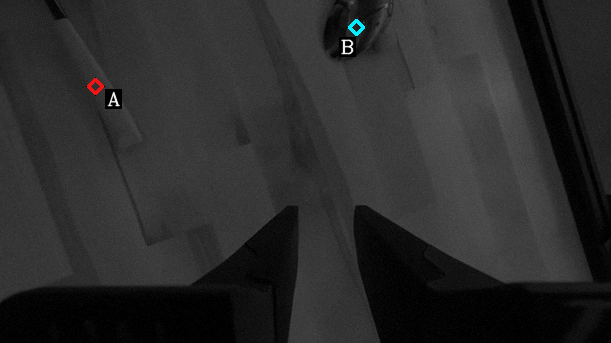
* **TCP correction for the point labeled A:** left by 145 millimetres / up by 37 millimetres
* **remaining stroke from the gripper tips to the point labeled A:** 108 millimetres
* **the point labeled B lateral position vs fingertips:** right by 28 millimetres
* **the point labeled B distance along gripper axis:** 164 millimetres
